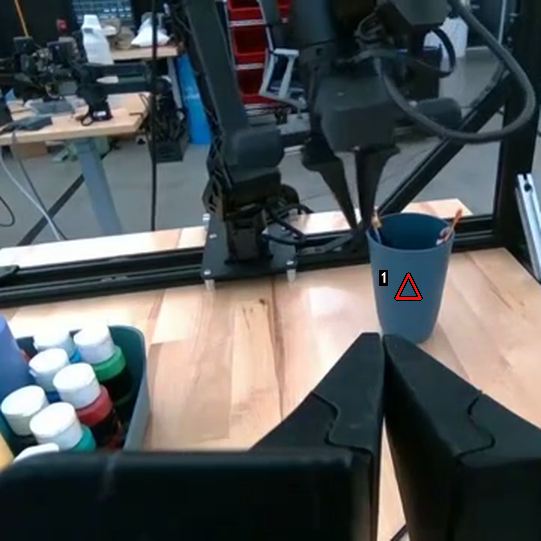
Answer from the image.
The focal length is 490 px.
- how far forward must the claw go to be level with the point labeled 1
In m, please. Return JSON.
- {"answer_m": 0.346}
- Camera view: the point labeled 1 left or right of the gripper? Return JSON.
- {"answer": "right"}
